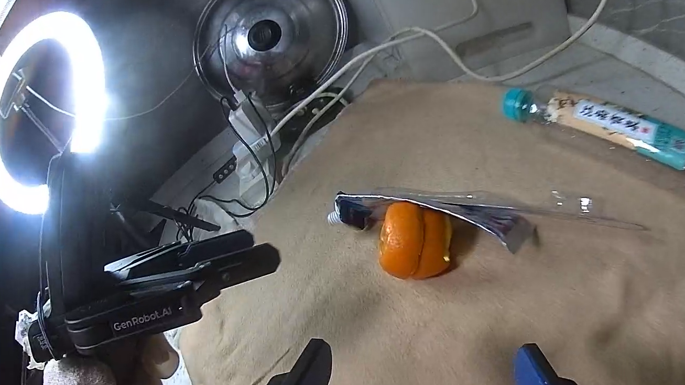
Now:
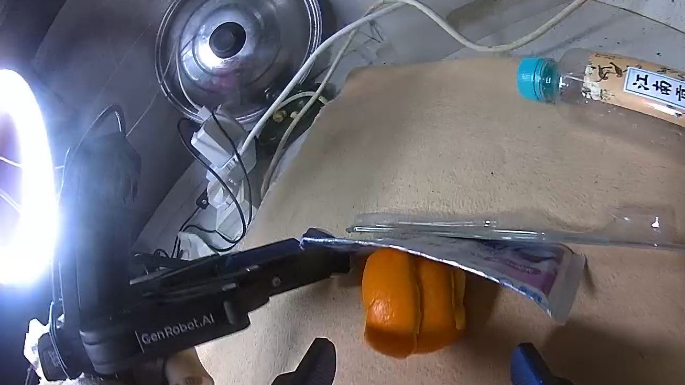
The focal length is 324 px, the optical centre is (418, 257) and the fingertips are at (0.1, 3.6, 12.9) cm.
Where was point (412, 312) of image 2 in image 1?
[417, 245]
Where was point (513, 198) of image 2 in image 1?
[489, 186]
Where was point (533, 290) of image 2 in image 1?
[498, 232]
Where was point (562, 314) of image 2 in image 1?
[516, 256]
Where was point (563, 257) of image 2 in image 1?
[519, 221]
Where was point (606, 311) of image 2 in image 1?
[548, 258]
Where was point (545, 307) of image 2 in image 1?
[505, 245]
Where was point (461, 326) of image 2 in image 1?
[447, 256]
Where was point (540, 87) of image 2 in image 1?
[518, 111]
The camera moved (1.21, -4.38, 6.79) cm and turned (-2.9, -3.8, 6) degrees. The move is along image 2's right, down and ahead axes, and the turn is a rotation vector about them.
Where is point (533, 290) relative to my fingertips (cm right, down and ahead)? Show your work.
Match in image 1: (498, 232)
Lens distortion: small
Corrected for the turn = (498, 232) rotated by (2.9, 3.8, -6) degrees = (518, 205)
Disparity in y = 205 - 290 = -85 px
Pixels from centre = 205 - 257 = -52 px
Depth = (focal length * move down - pixels from centre * move ahead) / disparity = (324 * (-4.38) - (-52) * 6.79) / (-85) = (-1419.12 - (-353.08)) / (-85) = -1066.04 / (-85) = 12.5 cm
Right of the camera: about 4.7 cm
Down from the camera: about 1.3 cm
Offset = (right, down, depth) - fingertips = (4.7, 1.3, 12.5) - (0.1, 3.6, 12.9) = (4.6, -2.3, -0.4) cm
Would the fingertips close on that exact spot? no
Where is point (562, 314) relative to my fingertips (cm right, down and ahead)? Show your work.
Match in image 1: (516, 256)
Lens distortion: too large to triangulate
Depth by eye: about 12.1 cm
Right of the camera: about 5.8 cm
Down from the camera: about 2.3 cm
Offset = (right, down, depth) - fingertips = (5.8, 2.3, 12.1) - (0.1, 3.6, 12.9) = (5.7, -1.3, -0.8) cm
Would the fingertips close on that exact spot? no
